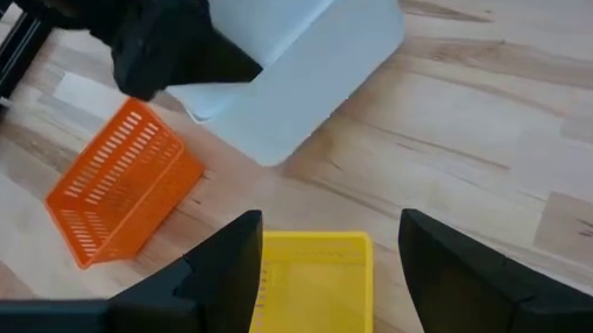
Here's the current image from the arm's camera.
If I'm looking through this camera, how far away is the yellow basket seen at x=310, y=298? About 32.1 cm from the camera.
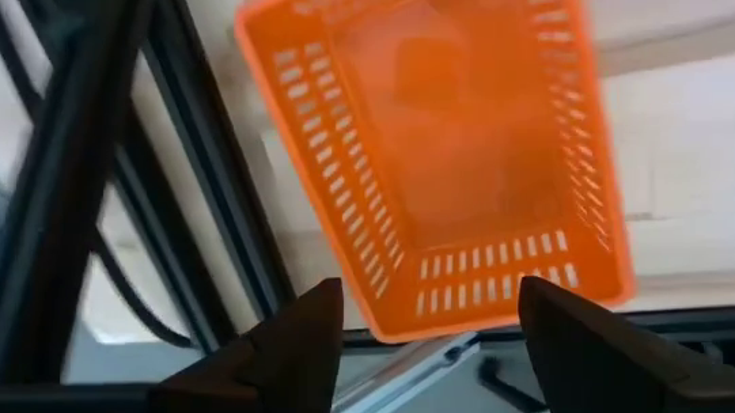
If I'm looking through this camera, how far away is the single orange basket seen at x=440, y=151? About 23.1 cm from the camera.
